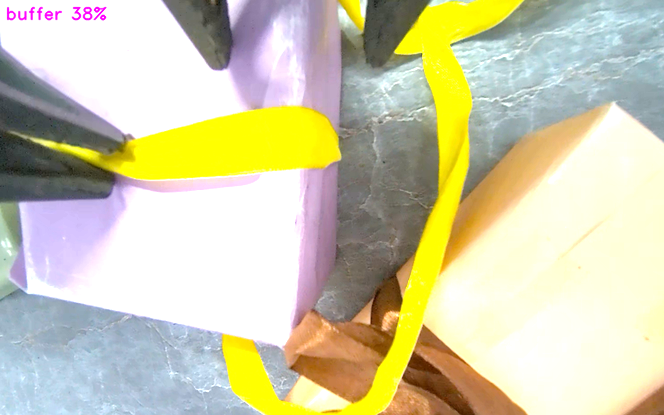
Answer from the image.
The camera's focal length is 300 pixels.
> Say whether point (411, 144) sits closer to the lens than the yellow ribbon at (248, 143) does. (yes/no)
no
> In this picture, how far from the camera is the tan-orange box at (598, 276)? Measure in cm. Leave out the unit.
9.4
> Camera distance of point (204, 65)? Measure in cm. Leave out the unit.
9.6
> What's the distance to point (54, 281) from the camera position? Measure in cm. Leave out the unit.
11.4
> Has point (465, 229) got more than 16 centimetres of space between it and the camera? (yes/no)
no
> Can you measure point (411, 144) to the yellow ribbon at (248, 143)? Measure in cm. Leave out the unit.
9.8
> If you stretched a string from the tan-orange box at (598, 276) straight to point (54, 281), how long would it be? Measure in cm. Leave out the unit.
19.2
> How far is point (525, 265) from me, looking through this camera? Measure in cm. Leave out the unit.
9.7
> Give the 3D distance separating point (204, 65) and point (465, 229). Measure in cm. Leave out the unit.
10.4
